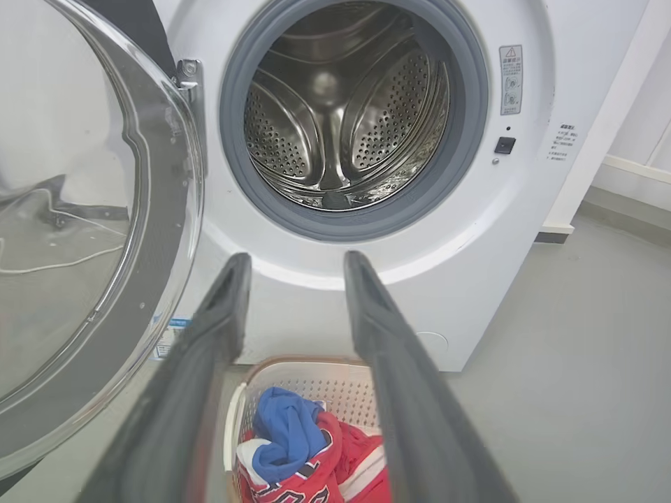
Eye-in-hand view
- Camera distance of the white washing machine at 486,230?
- ~20.9 inches
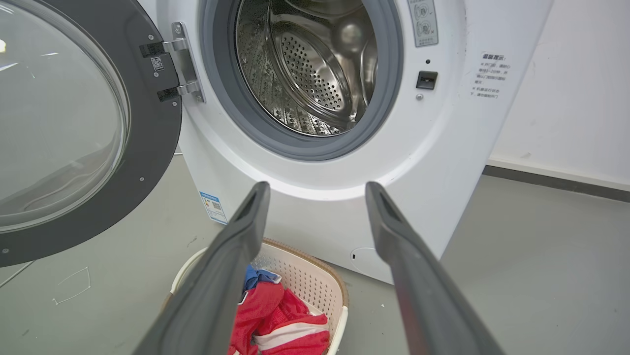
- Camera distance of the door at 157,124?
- ~17.1 inches
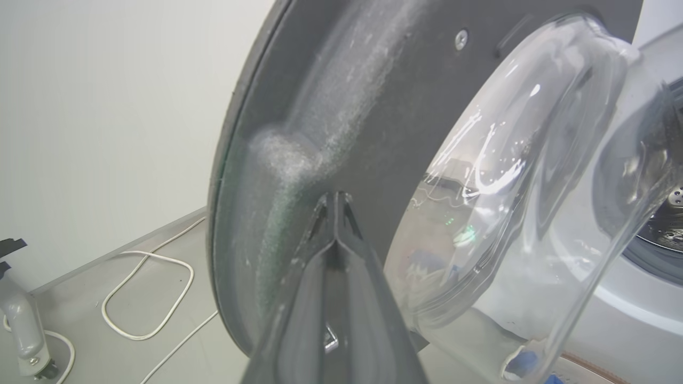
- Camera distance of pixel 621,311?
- ~16.6 inches
